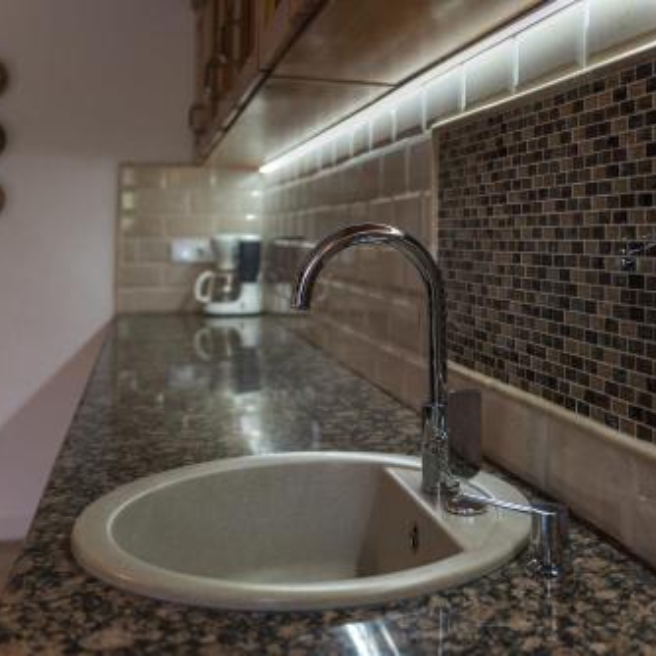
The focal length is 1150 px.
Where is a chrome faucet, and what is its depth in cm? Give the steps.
Position in the image: (437, 334)
Opposite edges: (356, 226), (458, 488)
Apparent size = √((458 − 356)² + (488 − 226)²) = 281 px
Physical size ≈ 31.4 cm
Distance = focal length × physical size / apparent size = 1150 × 31.4 / 281 = 128.5 cm
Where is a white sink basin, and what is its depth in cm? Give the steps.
Position in the image: (291, 535)
Opposite edges: (71, 539), (527, 531)
Apparent size = √((527 − 71)² + (539 − 531)²) = 456 px
Physical size ≈ 55.2 cm
Distance = focal length × physical size / apparent size = 1150 × 55.2 / 456 = 139.2 cm
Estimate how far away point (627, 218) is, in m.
1.16
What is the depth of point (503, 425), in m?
1.43
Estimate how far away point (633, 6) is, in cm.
114.8
